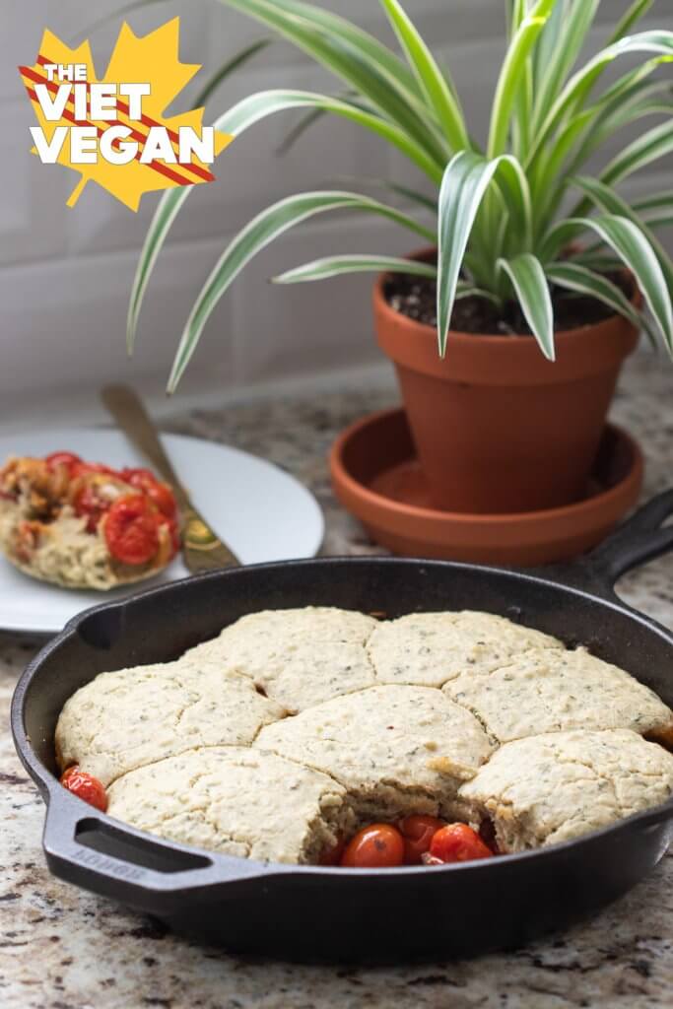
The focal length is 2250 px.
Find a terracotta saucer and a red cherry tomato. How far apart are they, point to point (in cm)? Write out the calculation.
Terracotta saucer: pixel (472, 537), depth ≈ 125.4 cm
Red cherry tomato: pixel (132, 530), depth ≈ 121.7 cm
Gap across the image ≈ 18.6 cm
Depth gap = 125.4 - 121.7 = 3.7 cm
Distance = √(gap across the image² + depth gap²) = √(18.6² + 3.7²) = 19.0 cm
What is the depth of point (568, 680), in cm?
107.0
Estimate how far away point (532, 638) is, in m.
1.11
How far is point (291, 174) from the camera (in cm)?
143.8
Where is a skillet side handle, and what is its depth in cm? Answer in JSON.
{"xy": [129, 858], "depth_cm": 96.1}
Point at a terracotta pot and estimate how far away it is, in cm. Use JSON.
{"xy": [504, 409], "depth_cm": 124.0}
